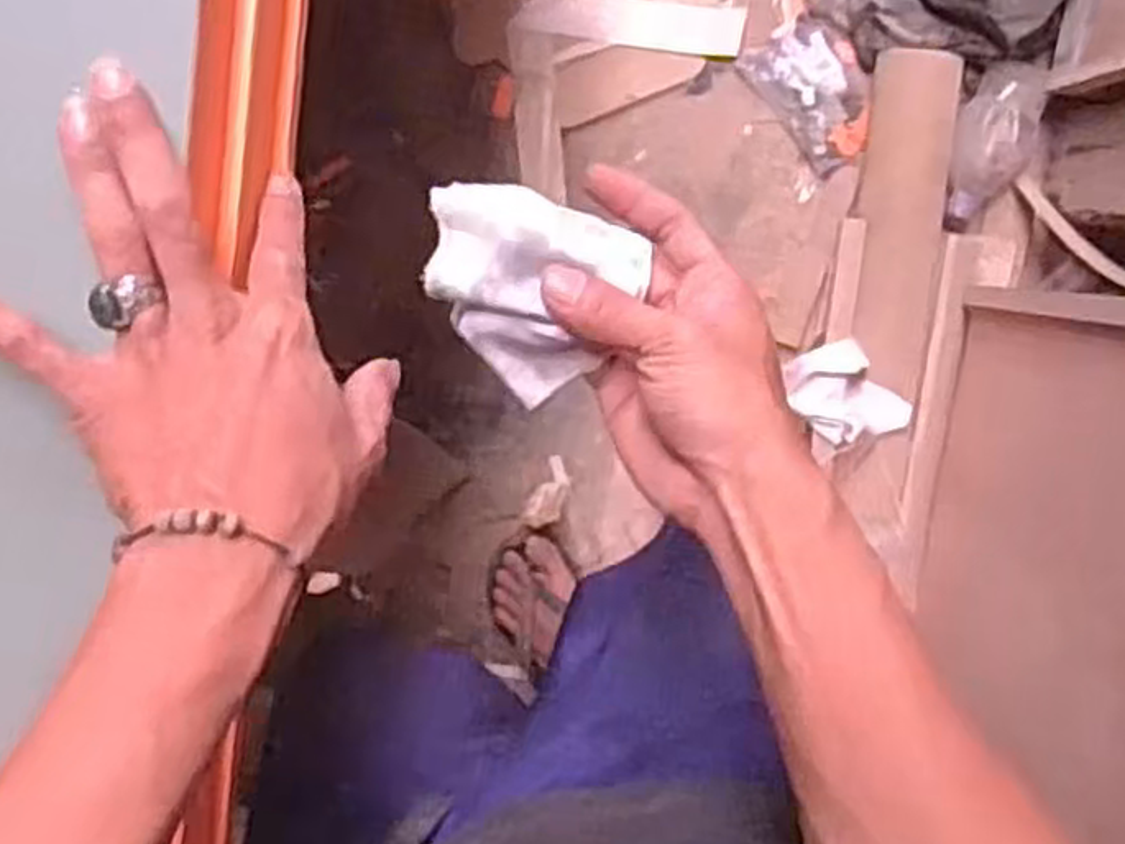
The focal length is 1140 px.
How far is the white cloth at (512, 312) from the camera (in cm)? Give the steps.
Edge pixels: (421, 279), (651, 279)
Actual size ≈ 9.8 cm
Apparent size = 651 - 421 = 230 px
Distance from the camera = focal length · actual size / apparent size = 1140 · 9.8 / 230 = 48.6 cm
